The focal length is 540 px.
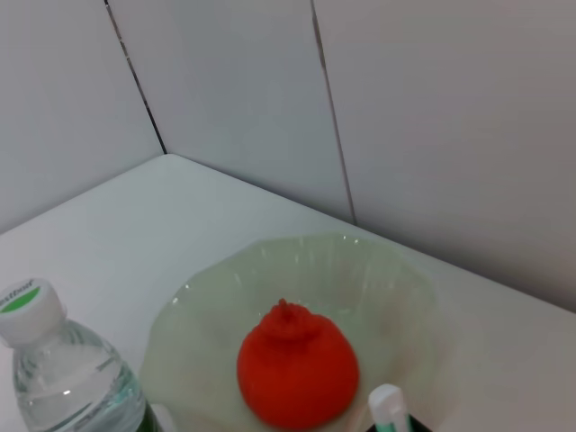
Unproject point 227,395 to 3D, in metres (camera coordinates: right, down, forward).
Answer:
(-0.050, 0.134, 0.413)

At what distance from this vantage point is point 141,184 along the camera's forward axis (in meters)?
0.788

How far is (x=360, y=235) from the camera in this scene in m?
0.562

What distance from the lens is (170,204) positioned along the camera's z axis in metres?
0.715

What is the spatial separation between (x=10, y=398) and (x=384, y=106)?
410 millimetres

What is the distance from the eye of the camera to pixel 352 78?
488 millimetres

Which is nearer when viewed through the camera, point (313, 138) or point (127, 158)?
point (313, 138)

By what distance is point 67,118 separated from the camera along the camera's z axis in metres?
0.769

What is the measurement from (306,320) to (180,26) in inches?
17.11

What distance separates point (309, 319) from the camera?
37.2cm

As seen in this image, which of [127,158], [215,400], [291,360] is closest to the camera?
[291,360]

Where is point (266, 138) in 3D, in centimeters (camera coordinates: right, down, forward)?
(-3.2, -9.4, 64.3)

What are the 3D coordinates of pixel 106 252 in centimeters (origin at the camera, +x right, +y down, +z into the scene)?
(-22.1, 4.1, 64.6)

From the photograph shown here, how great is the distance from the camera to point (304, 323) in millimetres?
369

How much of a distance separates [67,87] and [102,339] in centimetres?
55.4

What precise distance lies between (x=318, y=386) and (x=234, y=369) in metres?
0.094

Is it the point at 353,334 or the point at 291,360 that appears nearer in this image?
the point at 291,360

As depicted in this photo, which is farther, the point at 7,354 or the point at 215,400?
the point at 7,354

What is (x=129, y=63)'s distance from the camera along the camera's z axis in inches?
31.35

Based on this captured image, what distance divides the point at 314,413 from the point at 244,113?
15.38 inches

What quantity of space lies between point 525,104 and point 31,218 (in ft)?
2.211

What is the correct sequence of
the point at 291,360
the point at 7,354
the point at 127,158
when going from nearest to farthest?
1. the point at 291,360
2. the point at 7,354
3. the point at 127,158

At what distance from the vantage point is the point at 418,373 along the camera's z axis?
360mm
